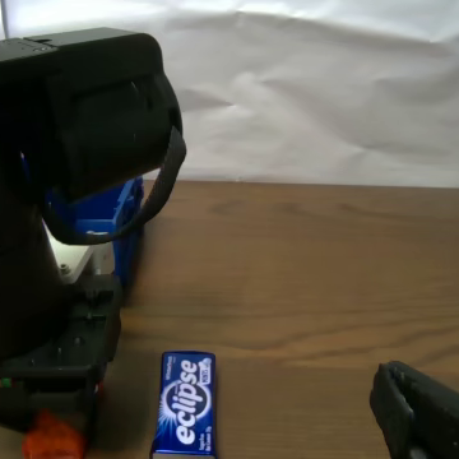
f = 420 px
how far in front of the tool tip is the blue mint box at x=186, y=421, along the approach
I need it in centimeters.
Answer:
That'd be 9 cm.
